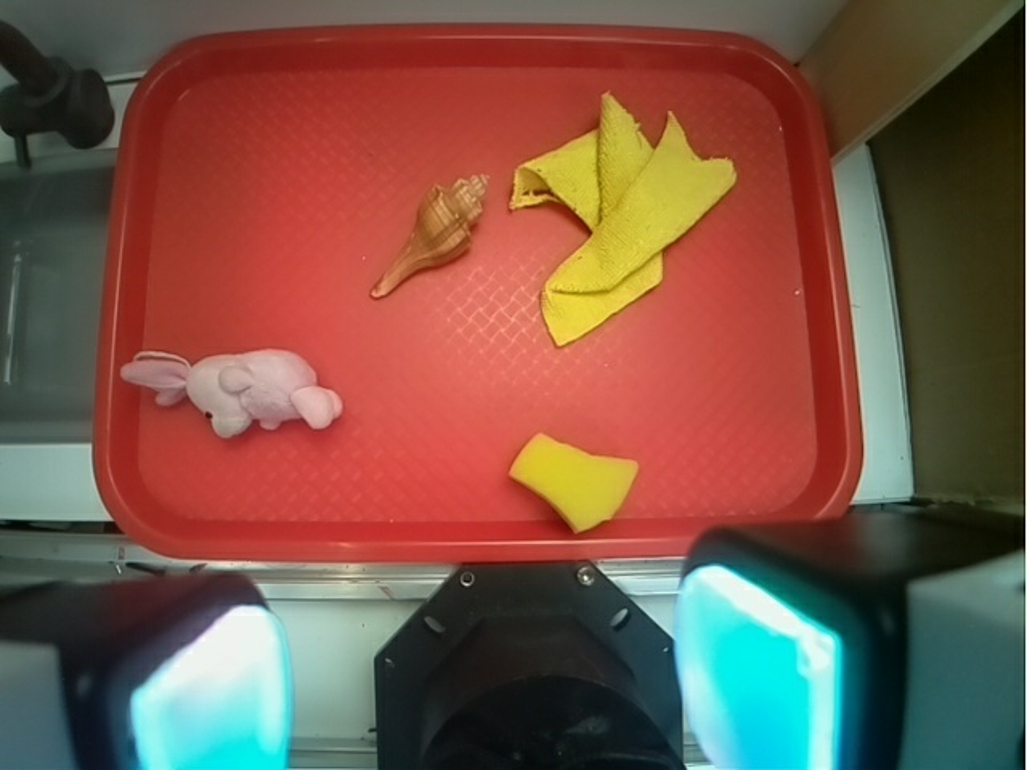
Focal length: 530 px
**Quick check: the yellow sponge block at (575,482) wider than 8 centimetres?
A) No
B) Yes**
A) No

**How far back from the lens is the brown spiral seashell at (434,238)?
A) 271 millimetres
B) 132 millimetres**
A) 271 millimetres

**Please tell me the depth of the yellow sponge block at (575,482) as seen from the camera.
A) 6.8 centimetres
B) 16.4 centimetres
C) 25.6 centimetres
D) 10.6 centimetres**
C) 25.6 centimetres

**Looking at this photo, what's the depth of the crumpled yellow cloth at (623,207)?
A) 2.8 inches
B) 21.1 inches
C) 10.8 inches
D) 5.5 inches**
C) 10.8 inches

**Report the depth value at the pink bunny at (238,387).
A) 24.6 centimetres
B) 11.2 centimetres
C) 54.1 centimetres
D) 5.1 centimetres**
A) 24.6 centimetres

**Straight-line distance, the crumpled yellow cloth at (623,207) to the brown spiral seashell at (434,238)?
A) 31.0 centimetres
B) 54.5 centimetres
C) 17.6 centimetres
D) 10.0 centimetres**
D) 10.0 centimetres

